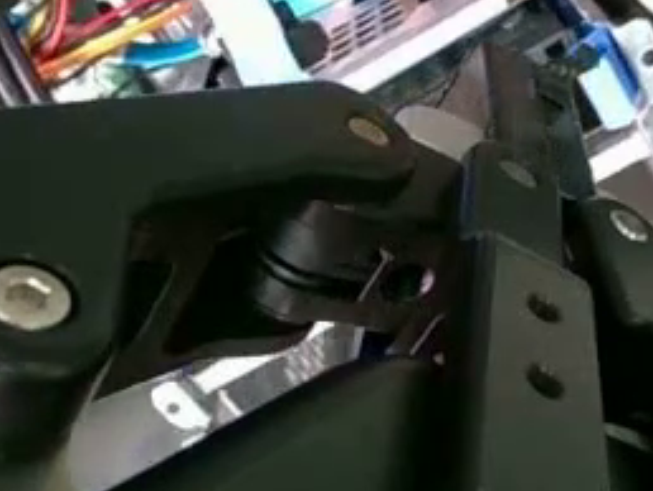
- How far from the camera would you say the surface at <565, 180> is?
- 13 cm
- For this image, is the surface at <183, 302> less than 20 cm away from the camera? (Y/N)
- Y
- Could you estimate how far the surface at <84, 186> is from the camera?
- 9 cm
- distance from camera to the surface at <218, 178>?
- 10 cm
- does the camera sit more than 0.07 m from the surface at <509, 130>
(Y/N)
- Y
